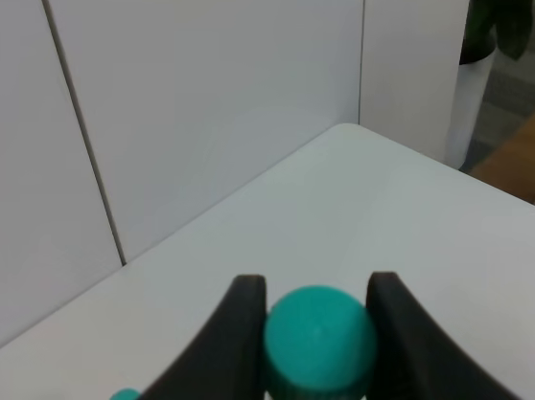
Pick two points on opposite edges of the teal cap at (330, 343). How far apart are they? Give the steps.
True size ≈ 1.9 cm
Edges: (264, 343), (376, 343)
Size in pixels = 376 − 264 = 112 px
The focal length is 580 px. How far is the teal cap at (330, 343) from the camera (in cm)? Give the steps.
Distance from the camera = focal length × true size / size in pixels = 580 × 1.9 / 112 = 9.8 cm
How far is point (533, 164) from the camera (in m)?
1.695
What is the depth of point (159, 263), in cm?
55.4
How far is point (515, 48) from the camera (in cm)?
131.9
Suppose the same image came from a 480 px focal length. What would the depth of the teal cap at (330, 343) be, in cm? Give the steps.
Distance from the camera = focal length × true size / size in pixels = 480 × 1.9 / 112 = 8.1 cm
